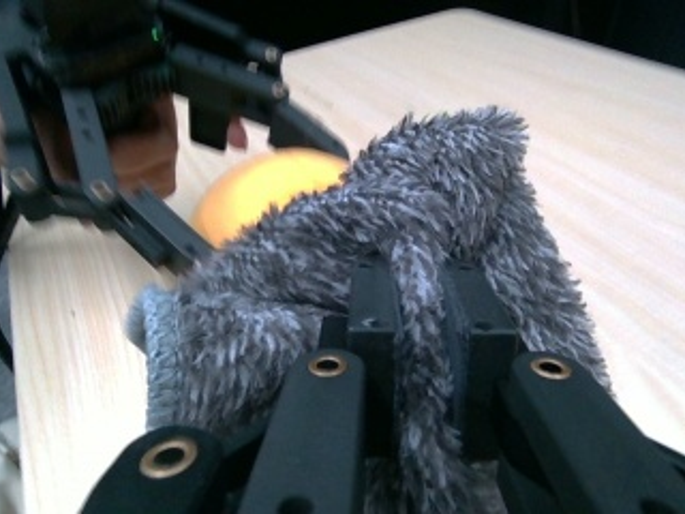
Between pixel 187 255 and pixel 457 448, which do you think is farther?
pixel 187 255

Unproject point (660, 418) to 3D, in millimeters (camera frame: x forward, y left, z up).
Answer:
(191, -136, -69)

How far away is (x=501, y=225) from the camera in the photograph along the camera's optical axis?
0.323ft

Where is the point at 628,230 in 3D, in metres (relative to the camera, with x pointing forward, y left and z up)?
(0.280, -0.178, 0.017)

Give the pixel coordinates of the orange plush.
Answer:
(255,187)

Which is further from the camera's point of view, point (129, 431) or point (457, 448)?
point (129, 431)

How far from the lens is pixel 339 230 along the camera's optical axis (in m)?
0.096

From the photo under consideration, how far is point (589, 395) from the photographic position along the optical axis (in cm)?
6.2

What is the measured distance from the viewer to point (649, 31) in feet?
4.343

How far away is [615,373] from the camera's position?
0.684ft

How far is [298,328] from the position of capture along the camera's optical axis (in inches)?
3.51

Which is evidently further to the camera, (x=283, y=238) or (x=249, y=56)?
(x=249, y=56)

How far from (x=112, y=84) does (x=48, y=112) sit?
25mm

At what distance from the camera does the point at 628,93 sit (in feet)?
1.373

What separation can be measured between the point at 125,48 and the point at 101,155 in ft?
0.162

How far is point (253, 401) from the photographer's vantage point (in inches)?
3.39

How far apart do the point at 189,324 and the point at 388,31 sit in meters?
0.616

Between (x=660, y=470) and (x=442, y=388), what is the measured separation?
0.115 ft

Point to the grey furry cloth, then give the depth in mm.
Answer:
(416,266), 89 mm
